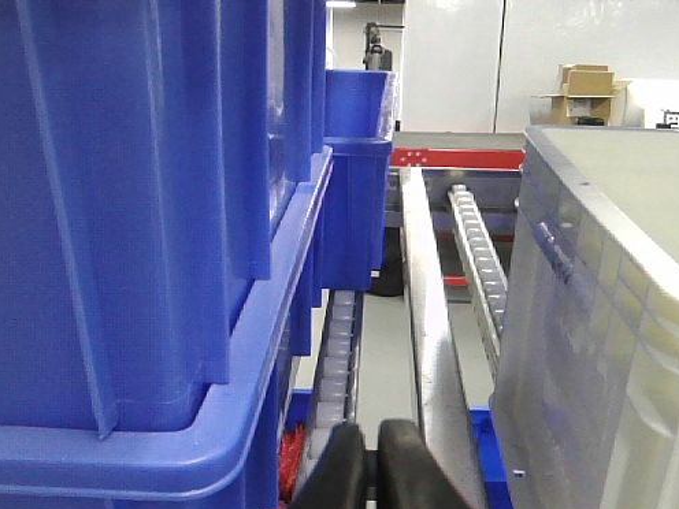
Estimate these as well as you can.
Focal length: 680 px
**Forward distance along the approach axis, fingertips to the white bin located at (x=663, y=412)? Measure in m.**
roughly 0.107 m

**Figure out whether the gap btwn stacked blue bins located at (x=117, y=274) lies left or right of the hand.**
left

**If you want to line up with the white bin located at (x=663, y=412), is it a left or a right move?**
right

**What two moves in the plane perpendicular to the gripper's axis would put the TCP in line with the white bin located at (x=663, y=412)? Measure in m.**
0.105 m right / 0.054 m down

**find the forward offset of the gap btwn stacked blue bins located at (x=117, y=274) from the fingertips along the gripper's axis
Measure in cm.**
roughly 10.2 cm

